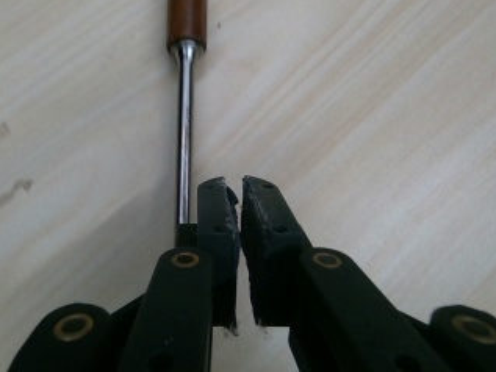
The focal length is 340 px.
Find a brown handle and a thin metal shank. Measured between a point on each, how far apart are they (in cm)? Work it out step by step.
Brown handle: pixel (185, 16), depth: about 14.5 cm
Thin metal shank: pixel (185, 49), depth: about 14.6 cm
Offset across the image: about 1.4 cm
Depth offset = 14.6 - 14.5 = 0.1 cm
Distance = sqrt(offset across the image^2 + depth offset^2) = sqrt(1.4^2 + 0.1^2) = 1.4 cm
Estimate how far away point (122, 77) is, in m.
0.153
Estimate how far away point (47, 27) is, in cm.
15.7
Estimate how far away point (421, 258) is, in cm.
14.4
